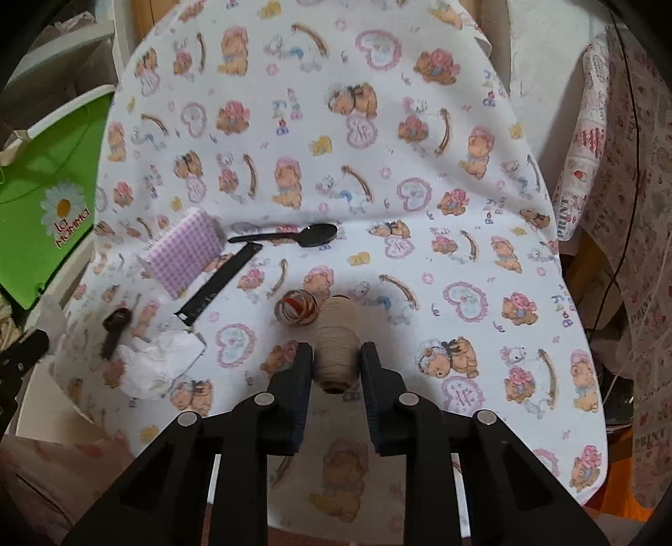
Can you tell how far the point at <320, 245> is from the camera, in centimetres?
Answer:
22.8
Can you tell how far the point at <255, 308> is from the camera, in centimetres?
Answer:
18.8
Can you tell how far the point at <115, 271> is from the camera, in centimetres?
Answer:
26.0
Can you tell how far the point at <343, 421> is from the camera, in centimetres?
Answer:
12.6
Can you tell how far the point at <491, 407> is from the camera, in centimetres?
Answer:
11.5
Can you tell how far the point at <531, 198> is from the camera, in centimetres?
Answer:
18.4
